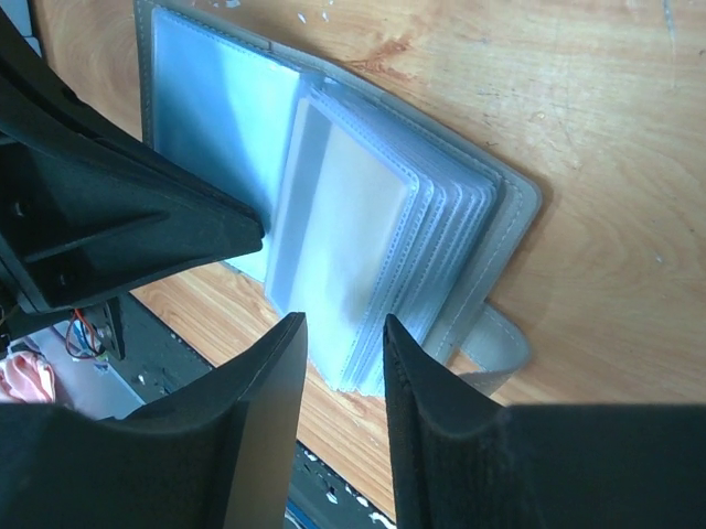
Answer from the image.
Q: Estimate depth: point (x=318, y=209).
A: Around 16 cm
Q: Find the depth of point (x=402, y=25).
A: Around 13 cm
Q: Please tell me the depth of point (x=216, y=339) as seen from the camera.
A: Around 29 cm
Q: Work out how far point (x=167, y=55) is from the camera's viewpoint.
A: Around 18 cm
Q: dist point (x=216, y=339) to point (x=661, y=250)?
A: Around 25 cm
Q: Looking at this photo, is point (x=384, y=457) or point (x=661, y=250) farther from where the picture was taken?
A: Point (x=384, y=457)
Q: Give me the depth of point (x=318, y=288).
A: Around 17 cm
